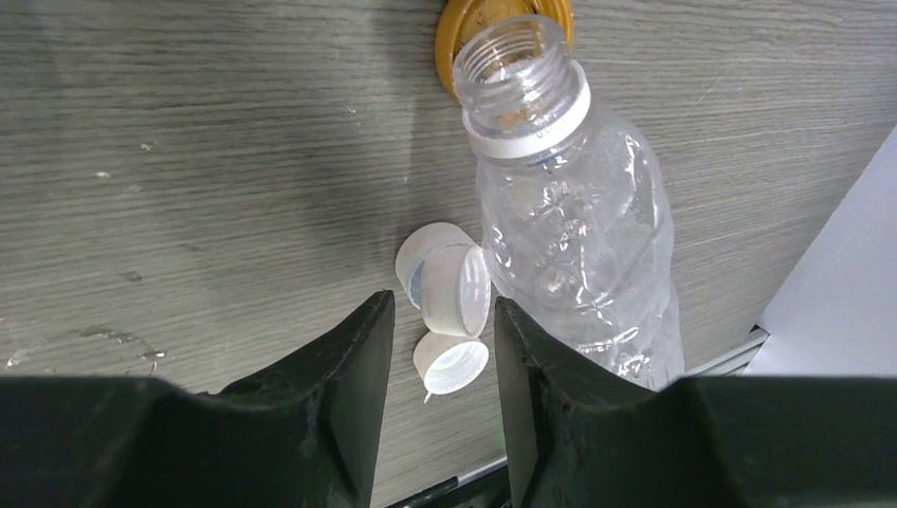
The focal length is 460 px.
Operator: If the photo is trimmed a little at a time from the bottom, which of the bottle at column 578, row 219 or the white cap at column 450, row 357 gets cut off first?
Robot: The white cap.
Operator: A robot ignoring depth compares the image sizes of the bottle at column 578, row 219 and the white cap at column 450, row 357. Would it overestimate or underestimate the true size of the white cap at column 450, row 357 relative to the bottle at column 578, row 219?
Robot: Underestimate.
